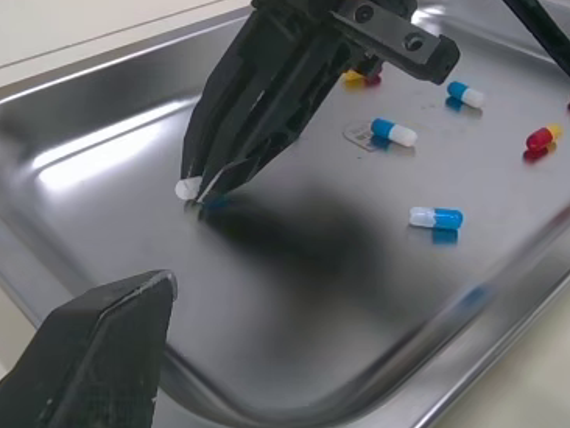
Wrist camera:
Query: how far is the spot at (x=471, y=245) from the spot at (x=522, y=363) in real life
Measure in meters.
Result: 0.051 m
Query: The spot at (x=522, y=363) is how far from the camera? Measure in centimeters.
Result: 16.7 cm
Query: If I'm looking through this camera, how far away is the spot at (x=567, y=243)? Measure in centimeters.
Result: 16.9 cm
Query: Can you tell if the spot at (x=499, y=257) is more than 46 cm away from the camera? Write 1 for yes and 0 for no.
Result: 0
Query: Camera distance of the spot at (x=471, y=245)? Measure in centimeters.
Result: 20.7 cm
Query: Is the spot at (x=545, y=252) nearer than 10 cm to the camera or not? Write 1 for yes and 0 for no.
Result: 0
